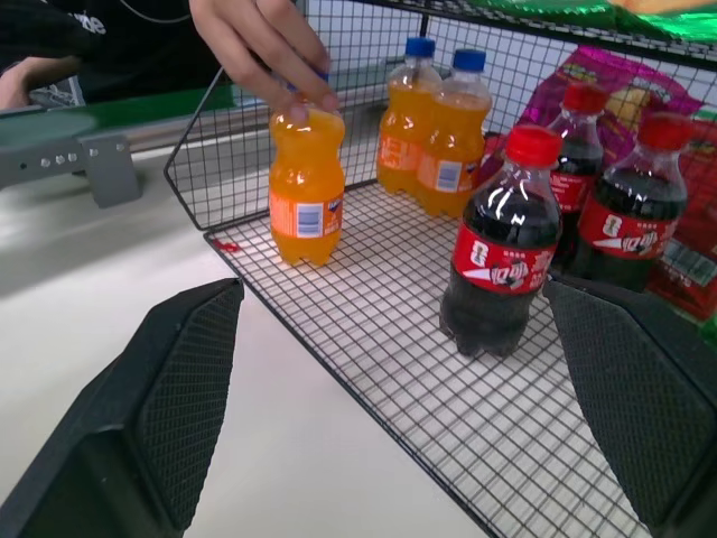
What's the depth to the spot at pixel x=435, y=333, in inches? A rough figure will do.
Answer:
Estimated at 13 in.
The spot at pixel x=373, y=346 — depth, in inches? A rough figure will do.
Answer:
The spot at pixel x=373, y=346 sits about 13 in away.
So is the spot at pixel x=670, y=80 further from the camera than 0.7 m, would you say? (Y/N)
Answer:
N
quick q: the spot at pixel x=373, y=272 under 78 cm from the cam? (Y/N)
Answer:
Y
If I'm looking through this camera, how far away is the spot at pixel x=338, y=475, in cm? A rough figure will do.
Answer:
24 cm.
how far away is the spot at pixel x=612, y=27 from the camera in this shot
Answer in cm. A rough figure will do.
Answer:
I'd estimate 17 cm.
